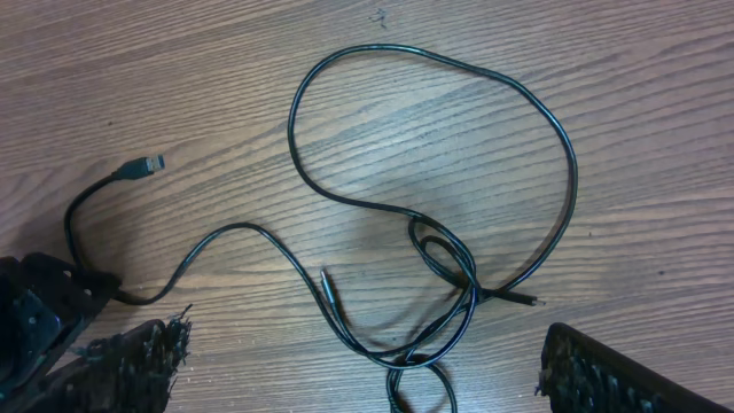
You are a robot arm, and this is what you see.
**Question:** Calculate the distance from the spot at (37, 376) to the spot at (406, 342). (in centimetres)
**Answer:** approx. 26.6 cm

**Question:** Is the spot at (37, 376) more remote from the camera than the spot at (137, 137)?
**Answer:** no

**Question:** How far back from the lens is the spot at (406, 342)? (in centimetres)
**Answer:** approx. 31.4 cm

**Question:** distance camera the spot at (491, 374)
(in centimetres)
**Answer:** approx. 30.7 cm

